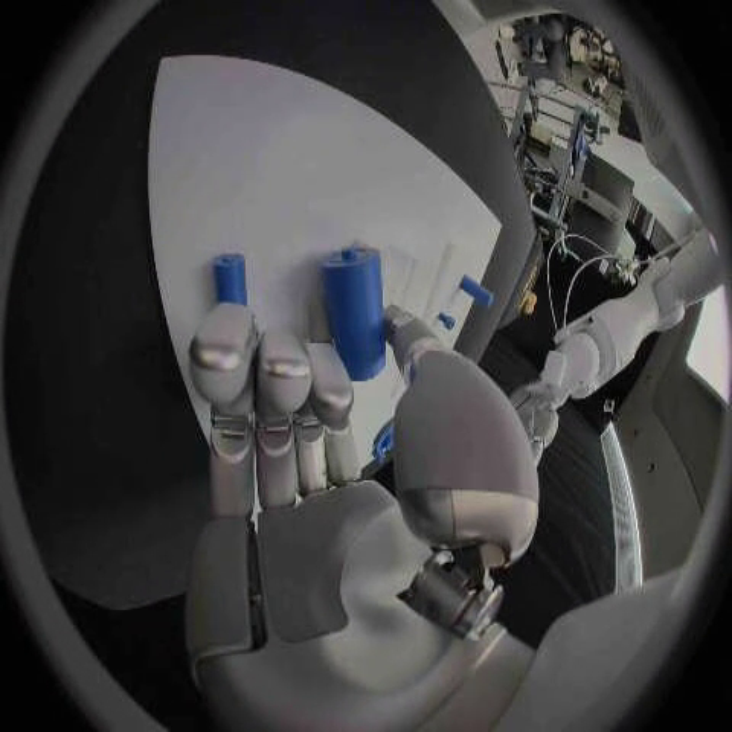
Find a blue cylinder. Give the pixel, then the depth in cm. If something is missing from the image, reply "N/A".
x=354, y=313, 10.8 cm

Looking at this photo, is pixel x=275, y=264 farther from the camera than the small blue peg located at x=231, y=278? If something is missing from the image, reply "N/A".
yep

